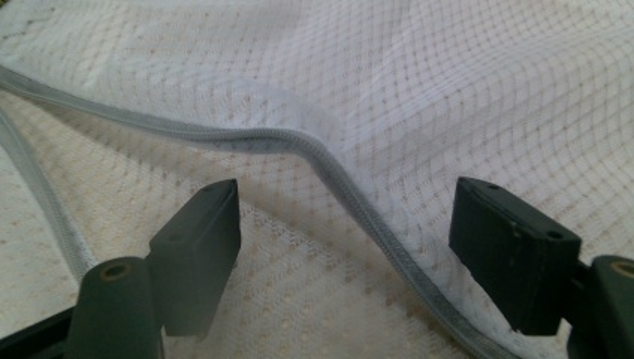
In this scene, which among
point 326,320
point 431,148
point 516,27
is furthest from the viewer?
point 516,27

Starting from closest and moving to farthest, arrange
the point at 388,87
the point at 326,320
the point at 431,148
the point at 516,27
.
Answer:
the point at 326,320 < the point at 431,148 < the point at 388,87 < the point at 516,27

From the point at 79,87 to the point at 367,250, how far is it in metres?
0.162

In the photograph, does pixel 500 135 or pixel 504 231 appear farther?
pixel 500 135

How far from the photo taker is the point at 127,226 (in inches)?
4.97

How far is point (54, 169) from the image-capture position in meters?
0.144

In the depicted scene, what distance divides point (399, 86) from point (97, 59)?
159 mm

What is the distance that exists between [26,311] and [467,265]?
13.4 centimetres

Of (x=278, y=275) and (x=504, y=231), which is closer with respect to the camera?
(x=504, y=231)

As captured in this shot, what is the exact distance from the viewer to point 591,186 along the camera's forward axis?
12.6cm

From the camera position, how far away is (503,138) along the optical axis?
0.145 metres

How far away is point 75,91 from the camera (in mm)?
161

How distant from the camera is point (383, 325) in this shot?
3.96 inches

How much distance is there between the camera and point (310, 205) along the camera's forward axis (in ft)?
0.385

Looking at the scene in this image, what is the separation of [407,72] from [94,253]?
158 mm

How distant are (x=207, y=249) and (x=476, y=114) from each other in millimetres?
132

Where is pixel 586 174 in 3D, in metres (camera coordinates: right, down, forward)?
(0.111, -0.002, 0.133)

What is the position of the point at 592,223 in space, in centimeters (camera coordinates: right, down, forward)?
(10.0, 1.6, 11.6)

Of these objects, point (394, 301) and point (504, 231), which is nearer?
point (504, 231)

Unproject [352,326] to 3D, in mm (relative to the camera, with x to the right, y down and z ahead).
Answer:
(11, 46, 100)

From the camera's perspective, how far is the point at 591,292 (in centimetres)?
6.1

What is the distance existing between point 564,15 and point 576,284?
193mm

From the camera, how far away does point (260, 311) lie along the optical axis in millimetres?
102
